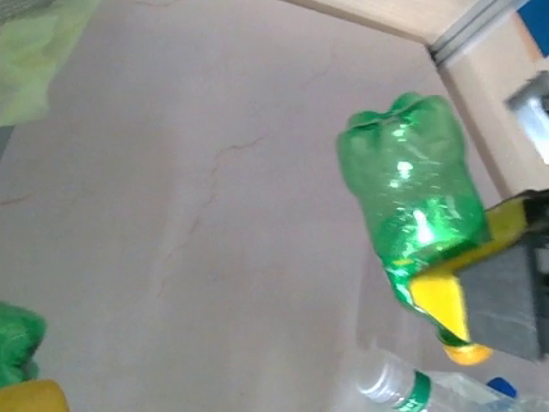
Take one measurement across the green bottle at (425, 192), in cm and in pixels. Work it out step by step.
Actual span: about 5.7 cm
Edges: (365, 219), (469, 174)
Span in the image = sqrt((469 - 365)^2 + (219 - 174)^2) = 113 px
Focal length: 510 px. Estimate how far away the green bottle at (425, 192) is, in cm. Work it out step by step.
Distance from the camera = focal length * actual span / span in the image = 510 * 5.7 / 113 = 25.7 cm
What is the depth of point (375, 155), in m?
0.239
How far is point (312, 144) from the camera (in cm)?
54.5
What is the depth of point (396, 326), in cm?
49.1
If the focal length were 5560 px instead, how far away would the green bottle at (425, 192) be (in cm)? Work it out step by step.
Distance from the camera = focal length * actual span / span in the image = 5560 * 5.7 / 113 = 280.5 cm
